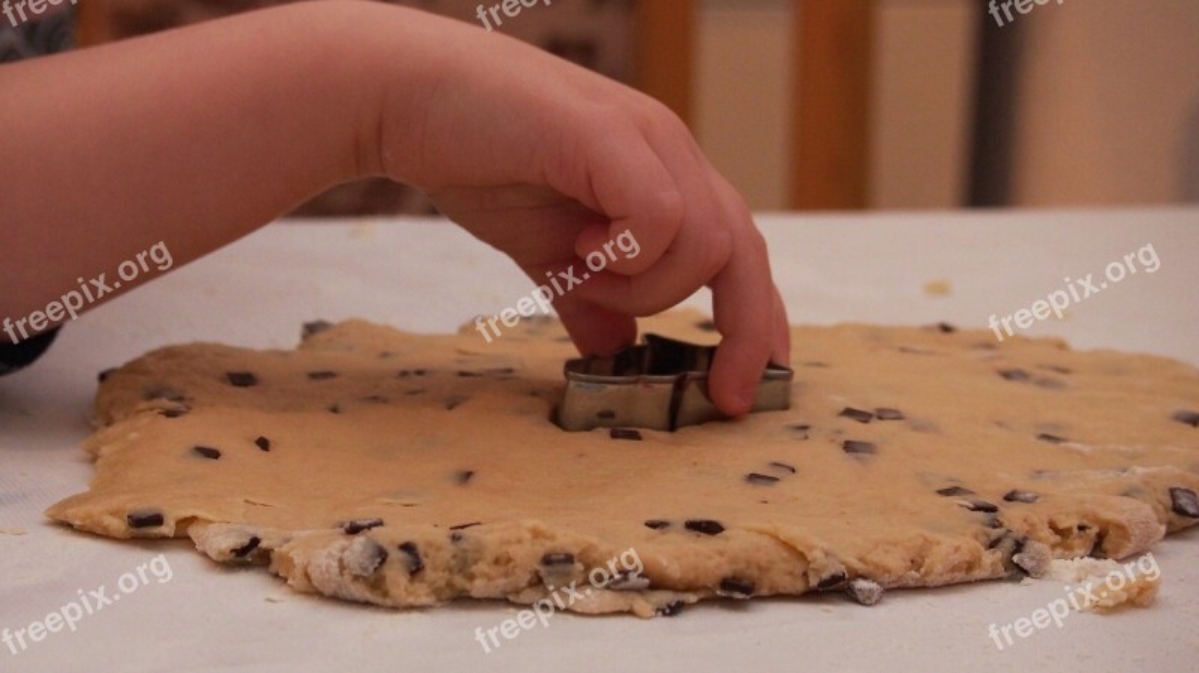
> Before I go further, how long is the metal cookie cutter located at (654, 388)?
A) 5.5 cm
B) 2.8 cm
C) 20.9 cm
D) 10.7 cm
A
